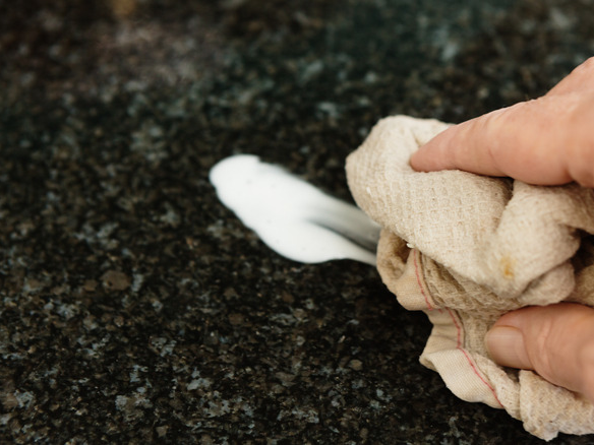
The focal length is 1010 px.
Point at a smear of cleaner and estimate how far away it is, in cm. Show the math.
Position in the image: (294, 213)
Edge pixels: (211, 171), (375, 256)
Apparent size = √((375 - 211)² + (256 - 171)²) = 185 px
Physical size ≈ 7.5 cm
Depth = focal length × physical size / apparent size = 1010 × 7.5 / 185 = 40.9 cm
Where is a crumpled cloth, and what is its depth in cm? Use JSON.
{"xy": [483, 265], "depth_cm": 31.4}
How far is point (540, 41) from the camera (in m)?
0.49
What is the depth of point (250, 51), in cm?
47.0
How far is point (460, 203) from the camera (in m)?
0.33
